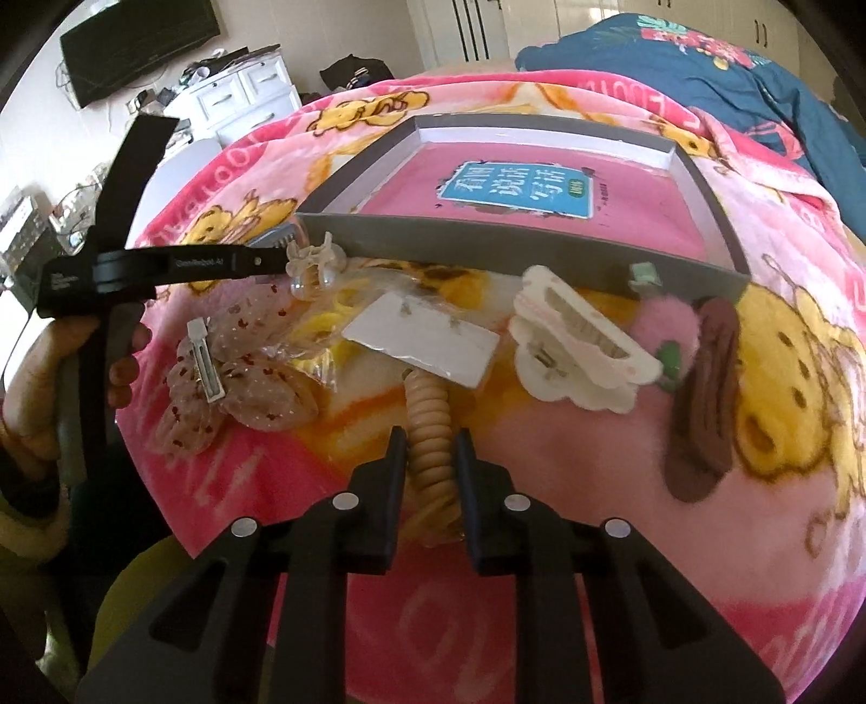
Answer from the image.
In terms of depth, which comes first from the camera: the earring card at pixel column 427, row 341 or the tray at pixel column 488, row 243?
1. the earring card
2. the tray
1.

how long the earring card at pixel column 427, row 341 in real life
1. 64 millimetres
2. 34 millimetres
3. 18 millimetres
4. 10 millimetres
1.

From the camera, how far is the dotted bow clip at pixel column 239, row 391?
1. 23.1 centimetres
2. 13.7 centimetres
2.

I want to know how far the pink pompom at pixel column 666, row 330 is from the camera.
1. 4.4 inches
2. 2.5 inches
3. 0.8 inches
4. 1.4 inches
1.

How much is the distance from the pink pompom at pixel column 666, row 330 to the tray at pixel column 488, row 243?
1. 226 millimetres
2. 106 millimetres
2.

